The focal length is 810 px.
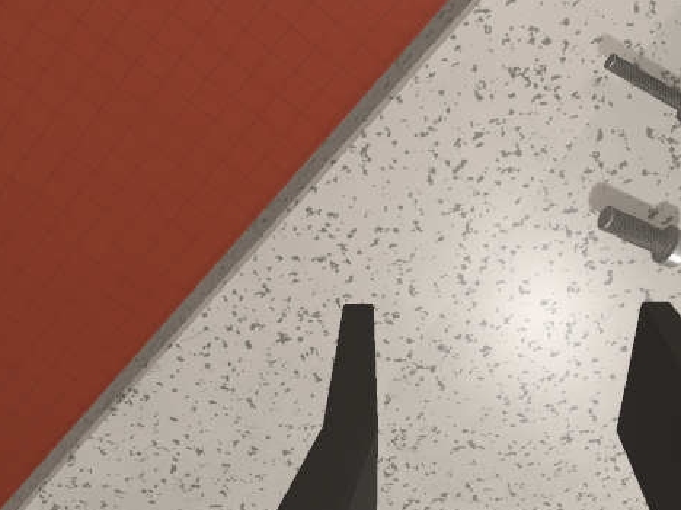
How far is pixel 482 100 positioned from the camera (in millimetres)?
287

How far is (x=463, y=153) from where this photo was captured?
0.976ft

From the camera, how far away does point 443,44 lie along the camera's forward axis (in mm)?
277

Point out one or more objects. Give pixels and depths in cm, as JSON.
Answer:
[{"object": "bolt", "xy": [661, 90], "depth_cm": 27.6}]

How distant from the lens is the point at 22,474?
158.7 centimetres

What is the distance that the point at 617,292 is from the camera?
12.91 inches

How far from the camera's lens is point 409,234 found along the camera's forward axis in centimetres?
31.5

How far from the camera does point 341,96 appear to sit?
3.958ft
